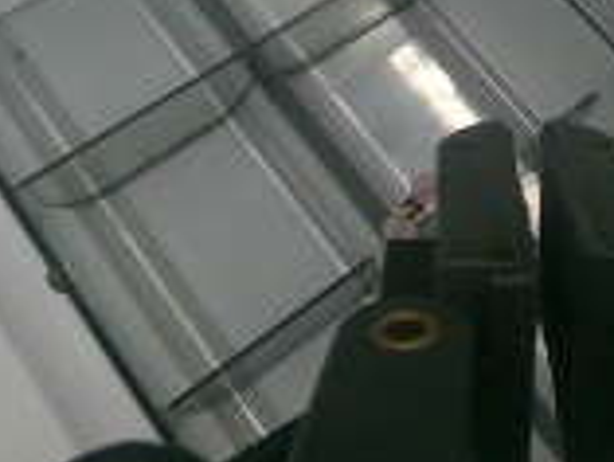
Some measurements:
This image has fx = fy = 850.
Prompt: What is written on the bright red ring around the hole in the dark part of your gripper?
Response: The ring is brass-coloured, not red, and no writing is visible on it.

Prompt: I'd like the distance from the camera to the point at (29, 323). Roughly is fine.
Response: 0.21 meters

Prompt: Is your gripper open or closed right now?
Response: It looks nearly closed, with only a narrow gap between the fingers.

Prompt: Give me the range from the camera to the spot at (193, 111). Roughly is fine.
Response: 0.21 meters

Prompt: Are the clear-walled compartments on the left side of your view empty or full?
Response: They look empty.

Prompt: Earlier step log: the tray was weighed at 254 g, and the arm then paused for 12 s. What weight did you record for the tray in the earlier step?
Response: 254 g

